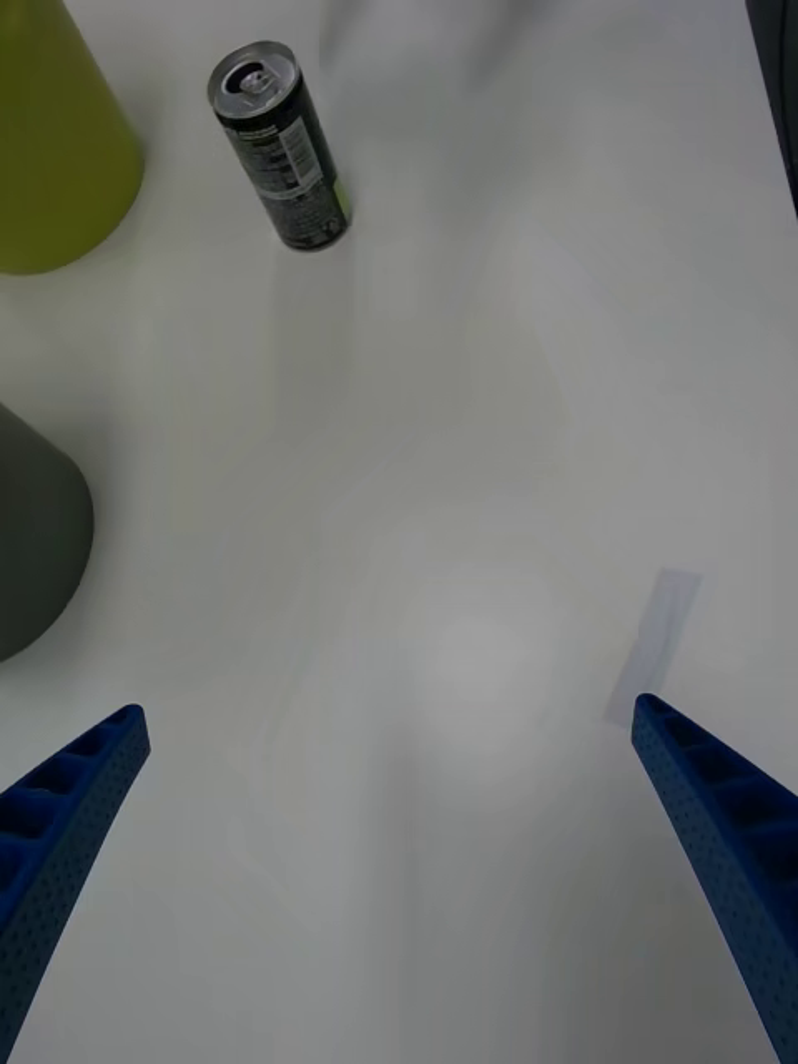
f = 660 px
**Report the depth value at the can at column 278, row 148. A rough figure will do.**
0.37 meters

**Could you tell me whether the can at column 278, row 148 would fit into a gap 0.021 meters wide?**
no

